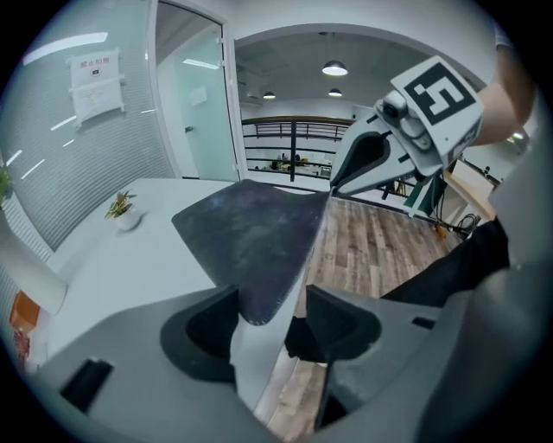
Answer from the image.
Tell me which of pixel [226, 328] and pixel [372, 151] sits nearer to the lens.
Pixel [226, 328].
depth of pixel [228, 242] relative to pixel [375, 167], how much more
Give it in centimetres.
Roughly 5 centimetres.
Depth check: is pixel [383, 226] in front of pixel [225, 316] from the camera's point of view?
No.
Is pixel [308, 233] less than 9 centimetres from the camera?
No.
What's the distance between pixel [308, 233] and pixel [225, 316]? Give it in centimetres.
Roughly 14 centimetres.
